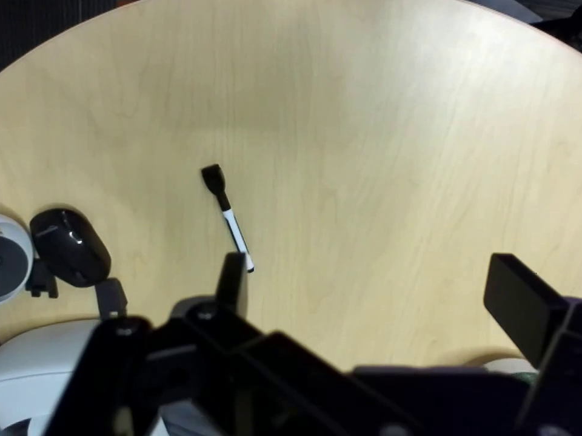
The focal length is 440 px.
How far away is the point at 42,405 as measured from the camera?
0.439 metres

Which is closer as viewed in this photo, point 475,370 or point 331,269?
point 475,370

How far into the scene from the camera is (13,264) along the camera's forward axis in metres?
0.455

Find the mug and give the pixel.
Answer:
(511, 366)

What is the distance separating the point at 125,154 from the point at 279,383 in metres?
0.403

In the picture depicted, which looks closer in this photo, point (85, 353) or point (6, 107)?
point (85, 353)

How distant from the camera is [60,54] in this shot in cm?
40.3

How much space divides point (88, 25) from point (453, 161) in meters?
0.360

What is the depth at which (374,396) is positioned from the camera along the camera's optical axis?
77 millimetres

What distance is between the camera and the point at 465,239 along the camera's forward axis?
1.527 ft

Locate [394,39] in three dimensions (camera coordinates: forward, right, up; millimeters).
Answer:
(393, 91, 157)

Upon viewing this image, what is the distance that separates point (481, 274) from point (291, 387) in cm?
44.9

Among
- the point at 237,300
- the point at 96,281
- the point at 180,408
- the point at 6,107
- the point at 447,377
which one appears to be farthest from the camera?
the point at 180,408

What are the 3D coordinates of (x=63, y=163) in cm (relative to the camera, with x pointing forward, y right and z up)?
(44.4, -22.9, 5.5)

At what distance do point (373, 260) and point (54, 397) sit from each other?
351 millimetres

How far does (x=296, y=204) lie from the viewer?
455 millimetres

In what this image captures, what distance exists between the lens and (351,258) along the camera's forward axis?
1.564 feet

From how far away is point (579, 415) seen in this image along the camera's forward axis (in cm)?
7.4
